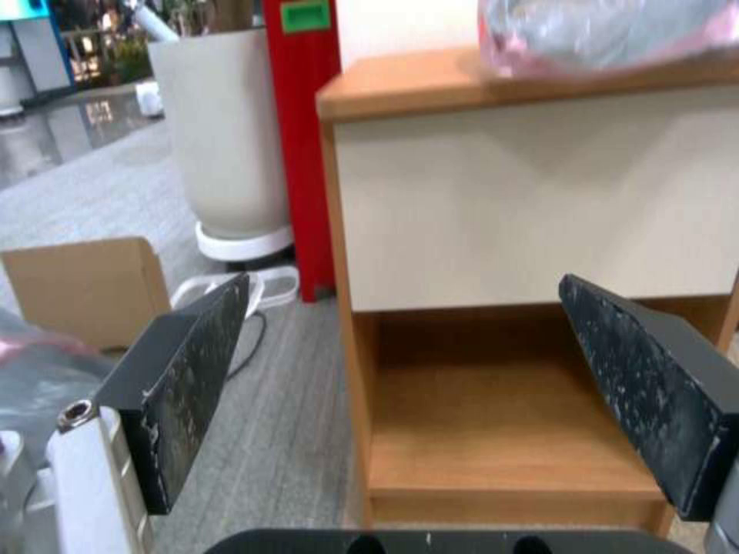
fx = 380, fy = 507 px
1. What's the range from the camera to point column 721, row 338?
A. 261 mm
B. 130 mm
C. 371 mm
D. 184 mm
C
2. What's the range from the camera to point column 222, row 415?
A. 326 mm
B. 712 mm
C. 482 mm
B
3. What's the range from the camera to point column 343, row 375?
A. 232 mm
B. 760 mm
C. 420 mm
B
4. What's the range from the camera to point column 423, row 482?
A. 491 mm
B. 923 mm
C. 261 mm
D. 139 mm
A
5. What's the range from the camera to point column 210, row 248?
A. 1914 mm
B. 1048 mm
B
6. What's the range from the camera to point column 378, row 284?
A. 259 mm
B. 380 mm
B
